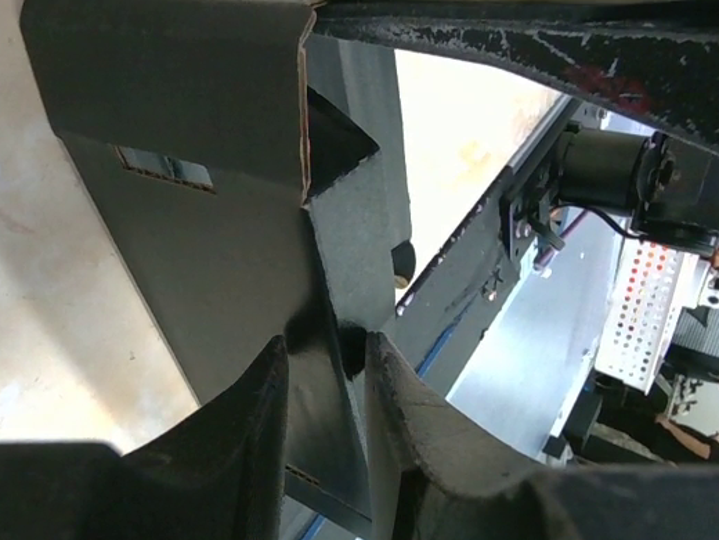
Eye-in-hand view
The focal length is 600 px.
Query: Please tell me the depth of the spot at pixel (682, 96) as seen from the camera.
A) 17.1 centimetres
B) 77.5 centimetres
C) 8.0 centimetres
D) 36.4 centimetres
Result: C) 8.0 centimetres
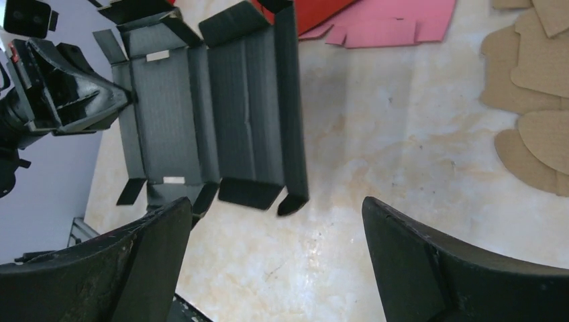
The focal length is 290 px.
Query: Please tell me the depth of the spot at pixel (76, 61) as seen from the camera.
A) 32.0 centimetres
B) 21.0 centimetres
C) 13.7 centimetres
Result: A) 32.0 centimetres
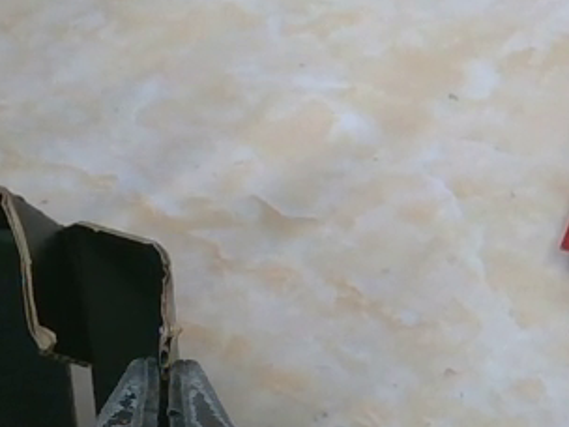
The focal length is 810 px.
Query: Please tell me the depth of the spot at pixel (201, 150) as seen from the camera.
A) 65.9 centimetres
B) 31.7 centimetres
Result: B) 31.7 centimetres
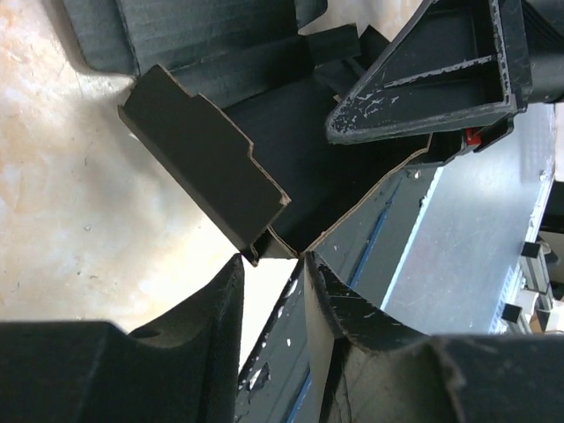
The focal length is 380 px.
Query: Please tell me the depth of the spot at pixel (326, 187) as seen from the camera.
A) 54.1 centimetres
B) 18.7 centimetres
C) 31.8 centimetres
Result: B) 18.7 centimetres
